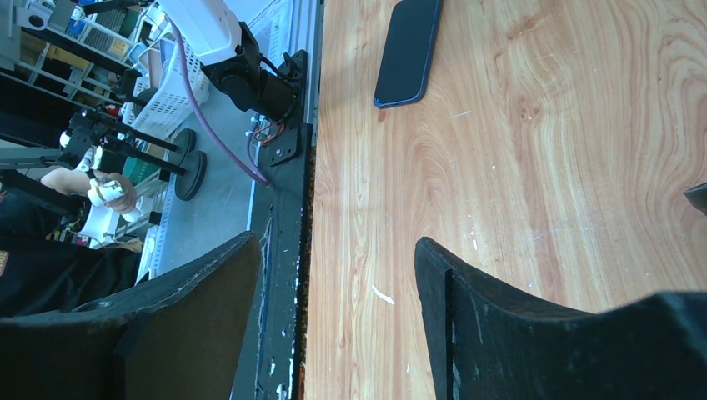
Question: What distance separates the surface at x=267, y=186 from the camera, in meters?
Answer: 0.55

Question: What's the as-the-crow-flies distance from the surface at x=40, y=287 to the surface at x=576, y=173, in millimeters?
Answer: 1273

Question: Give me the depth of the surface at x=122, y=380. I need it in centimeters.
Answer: 6

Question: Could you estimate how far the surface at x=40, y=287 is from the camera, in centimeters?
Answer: 98

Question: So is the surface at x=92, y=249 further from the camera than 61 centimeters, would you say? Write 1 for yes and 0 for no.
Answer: 1

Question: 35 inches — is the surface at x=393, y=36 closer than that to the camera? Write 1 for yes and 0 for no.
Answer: 1

